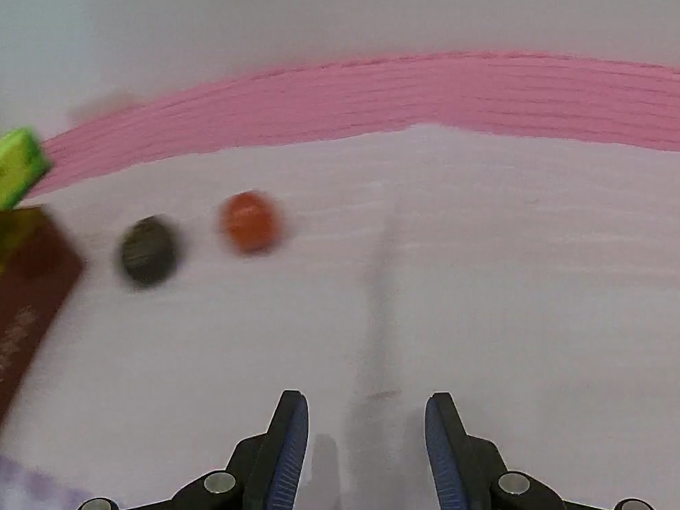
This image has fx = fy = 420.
Q1. The small red round fruit width (centimeters)? Reply in plain English.
A1. About 3.1 cm.

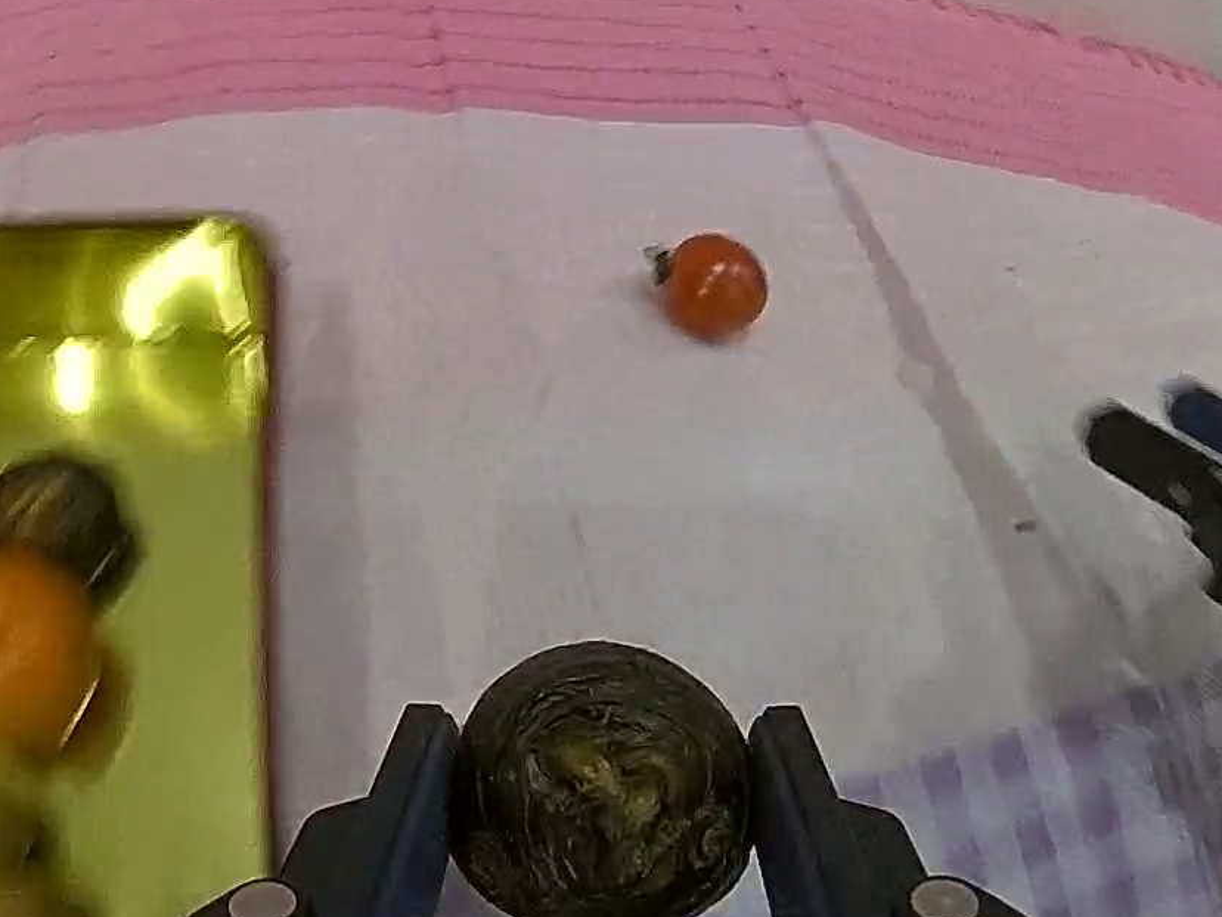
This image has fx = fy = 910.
Q2. The red-orange fruit at pixel column 712, row 287 width (centimeters)? Reply in plain English.
A2. About 3.5 cm.

